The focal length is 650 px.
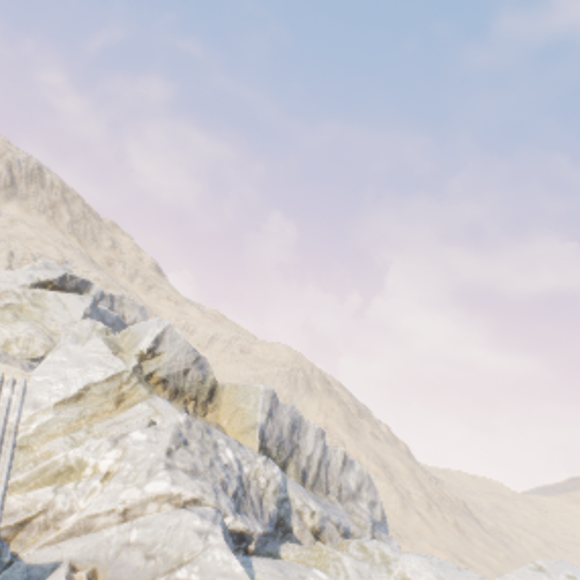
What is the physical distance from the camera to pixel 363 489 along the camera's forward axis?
40027 mm

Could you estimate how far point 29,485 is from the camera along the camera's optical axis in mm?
21700

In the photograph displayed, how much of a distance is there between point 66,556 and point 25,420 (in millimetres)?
11683

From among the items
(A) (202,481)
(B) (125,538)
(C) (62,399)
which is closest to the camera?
(B) (125,538)

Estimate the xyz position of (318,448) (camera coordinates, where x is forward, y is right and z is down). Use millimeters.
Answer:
(36468, 1382, 9024)

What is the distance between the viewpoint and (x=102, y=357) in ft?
103

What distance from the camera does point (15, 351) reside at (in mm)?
34469

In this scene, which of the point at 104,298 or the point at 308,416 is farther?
the point at 308,416

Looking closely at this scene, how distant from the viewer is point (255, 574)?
63.8 ft

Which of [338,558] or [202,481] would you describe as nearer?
[202,481]

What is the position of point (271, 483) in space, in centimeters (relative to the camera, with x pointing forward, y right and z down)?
(2697, -90, 820)

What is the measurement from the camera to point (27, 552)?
18.8 m

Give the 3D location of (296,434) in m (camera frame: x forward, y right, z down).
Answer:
(34.81, 0.13, 7.88)

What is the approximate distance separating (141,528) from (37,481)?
566cm

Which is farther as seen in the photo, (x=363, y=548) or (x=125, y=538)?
(x=363, y=548)

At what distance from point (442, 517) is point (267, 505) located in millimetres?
52585

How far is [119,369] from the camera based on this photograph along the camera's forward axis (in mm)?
30602

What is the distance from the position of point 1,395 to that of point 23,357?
27.5 meters

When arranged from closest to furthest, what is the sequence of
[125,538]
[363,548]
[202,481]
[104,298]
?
1. [125,538]
2. [202,481]
3. [363,548]
4. [104,298]

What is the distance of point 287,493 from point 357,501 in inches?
437

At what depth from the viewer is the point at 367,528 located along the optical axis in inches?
1359

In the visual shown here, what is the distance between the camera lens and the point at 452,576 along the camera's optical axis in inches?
901

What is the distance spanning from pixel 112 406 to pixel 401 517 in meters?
44.5
